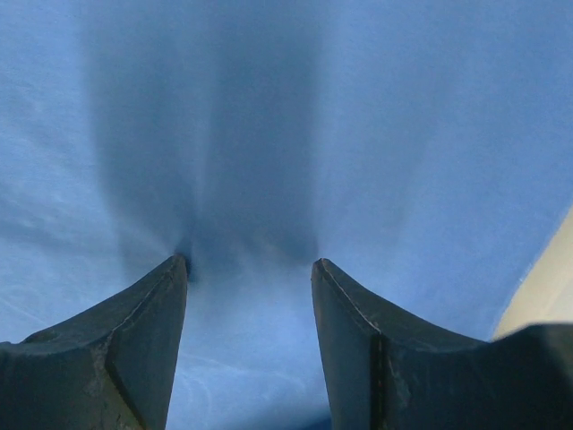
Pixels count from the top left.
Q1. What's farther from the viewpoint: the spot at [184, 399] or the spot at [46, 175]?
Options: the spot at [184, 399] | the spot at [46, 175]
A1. the spot at [184, 399]

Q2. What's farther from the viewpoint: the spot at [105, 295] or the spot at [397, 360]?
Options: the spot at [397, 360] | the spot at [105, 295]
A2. the spot at [105, 295]

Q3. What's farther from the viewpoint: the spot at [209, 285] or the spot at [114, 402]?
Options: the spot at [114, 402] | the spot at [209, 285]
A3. the spot at [209, 285]

